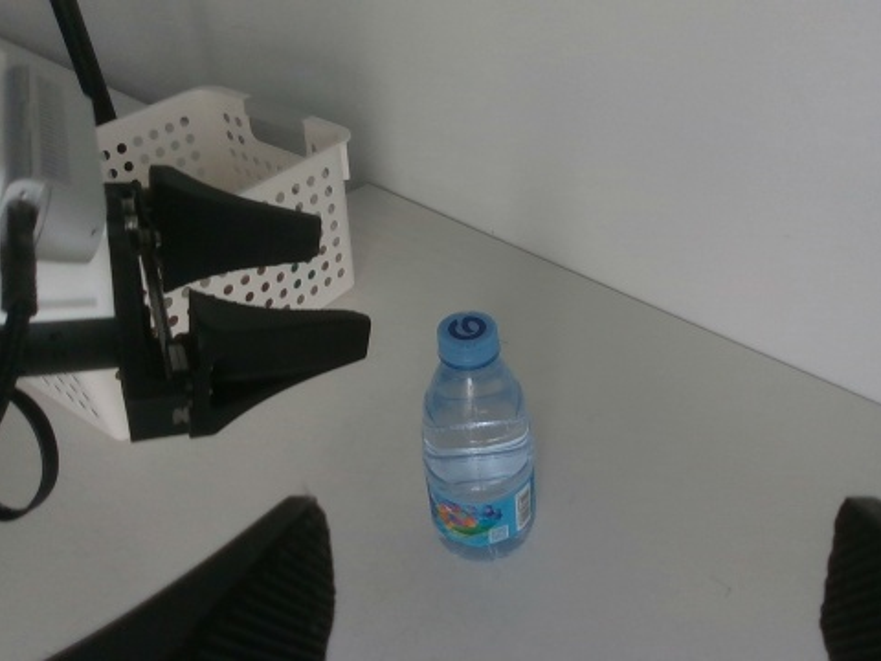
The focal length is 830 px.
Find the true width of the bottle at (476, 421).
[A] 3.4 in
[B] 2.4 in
[B] 2.4 in
